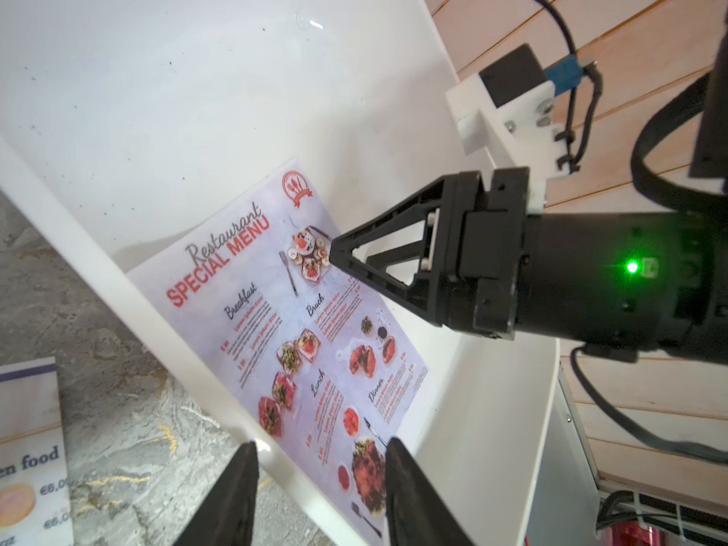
Am I, at my fingertips, closer than 10 cm to the tray seen at x=127, y=118?
no
